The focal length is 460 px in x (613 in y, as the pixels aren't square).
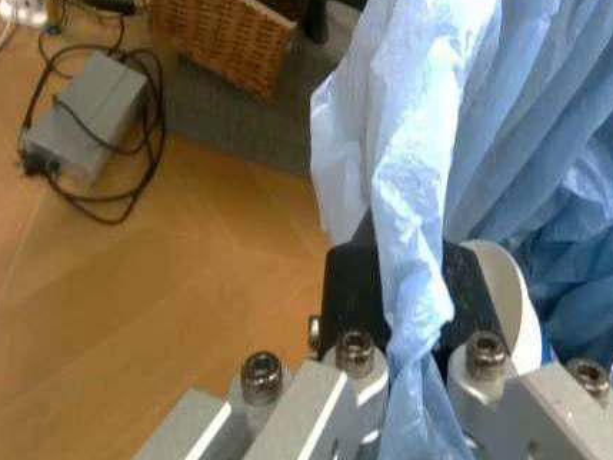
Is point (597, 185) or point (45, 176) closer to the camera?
point (597, 185)

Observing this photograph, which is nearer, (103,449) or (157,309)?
(103,449)

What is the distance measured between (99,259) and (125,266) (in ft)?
0.15

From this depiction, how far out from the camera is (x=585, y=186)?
0.598 ft

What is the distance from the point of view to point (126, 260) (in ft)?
3.09

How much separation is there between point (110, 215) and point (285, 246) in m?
0.36

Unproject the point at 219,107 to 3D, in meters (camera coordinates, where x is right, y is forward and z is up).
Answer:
(-0.191, 1.065, 0.205)

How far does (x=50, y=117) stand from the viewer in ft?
3.27

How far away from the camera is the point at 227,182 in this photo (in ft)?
3.60

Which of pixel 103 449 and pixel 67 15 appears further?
pixel 67 15

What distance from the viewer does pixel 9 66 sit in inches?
42.89

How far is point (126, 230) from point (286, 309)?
1.127 ft

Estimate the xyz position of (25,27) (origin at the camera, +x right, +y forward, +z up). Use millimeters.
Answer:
(-653, 1154, 355)

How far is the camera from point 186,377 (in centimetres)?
86.3

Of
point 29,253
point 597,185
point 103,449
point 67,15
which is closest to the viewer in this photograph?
point 597,185

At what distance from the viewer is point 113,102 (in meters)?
1.06

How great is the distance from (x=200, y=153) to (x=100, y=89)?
0.23 metres

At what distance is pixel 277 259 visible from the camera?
1033 millimetres

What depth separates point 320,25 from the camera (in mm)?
1275

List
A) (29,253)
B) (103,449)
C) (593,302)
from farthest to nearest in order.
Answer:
(29,253), (103,449), (593,302)

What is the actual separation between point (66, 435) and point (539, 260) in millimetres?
784

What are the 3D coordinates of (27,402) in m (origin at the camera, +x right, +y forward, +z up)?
(-0.442, 0.786, -0.207)

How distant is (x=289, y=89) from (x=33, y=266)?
0.60 m
